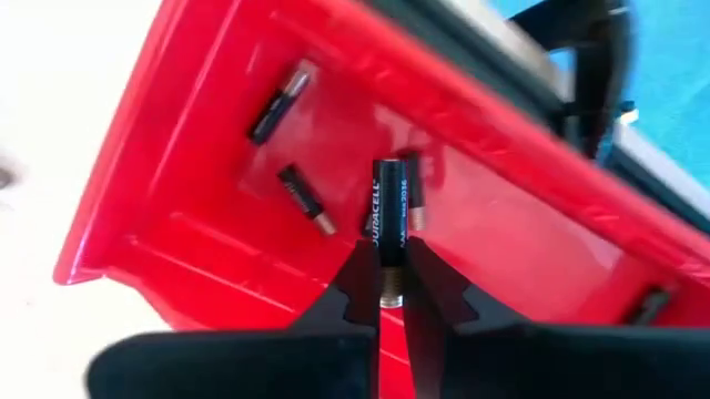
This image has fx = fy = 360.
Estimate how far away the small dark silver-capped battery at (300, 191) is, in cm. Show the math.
Physical size ≈ 4.6 cm
Opposite edges: (284, 168), (330, 234)
Size in the image = √((330 - 284)² + (234 - 168)²) = 80 px
Distance = focal length · physical size / size in the image = 360 · 4.6 / 80 = 20.7 cm
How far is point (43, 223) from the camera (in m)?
0.206
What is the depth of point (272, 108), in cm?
17.7
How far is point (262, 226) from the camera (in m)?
0.206
